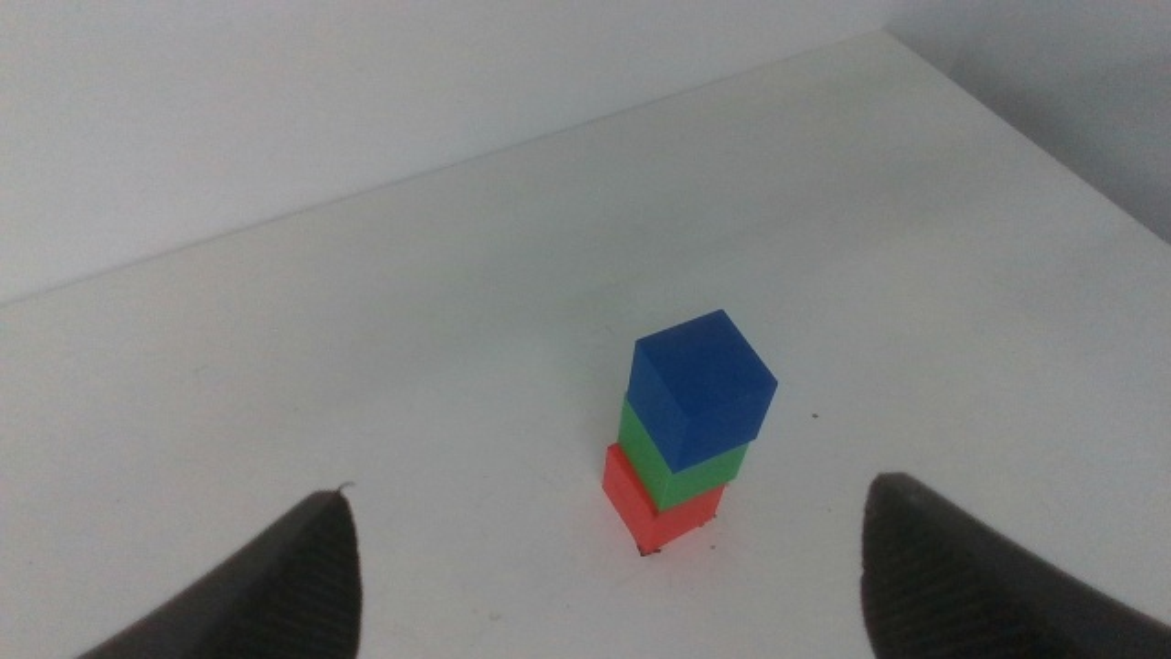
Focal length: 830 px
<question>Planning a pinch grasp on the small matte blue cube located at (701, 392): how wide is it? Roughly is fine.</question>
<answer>7 centimetres</answer>
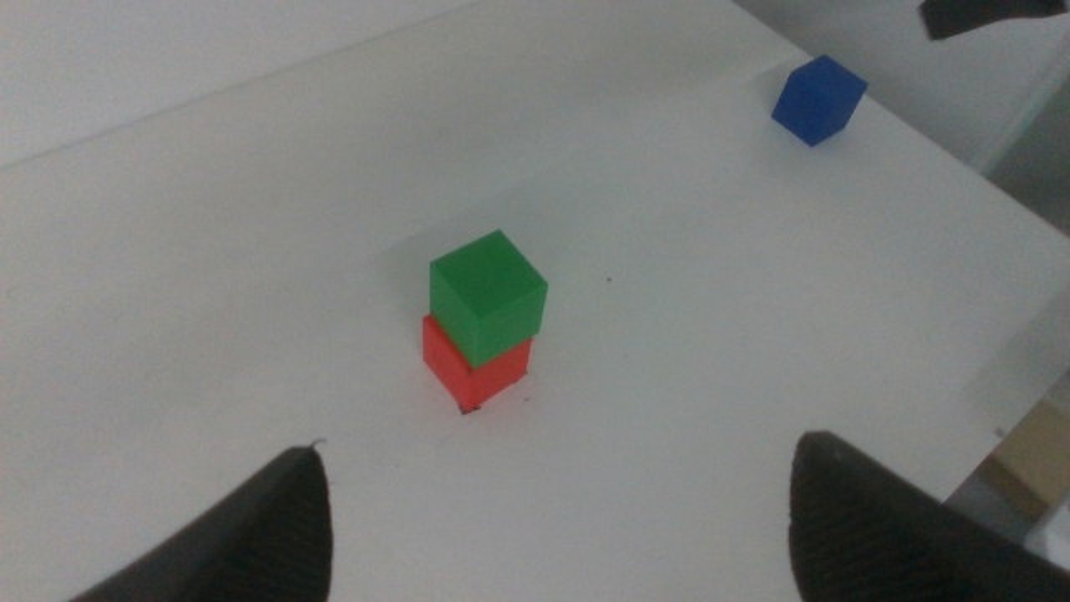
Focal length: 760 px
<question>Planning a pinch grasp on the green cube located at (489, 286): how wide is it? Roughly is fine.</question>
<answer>7 centimetres</answer>
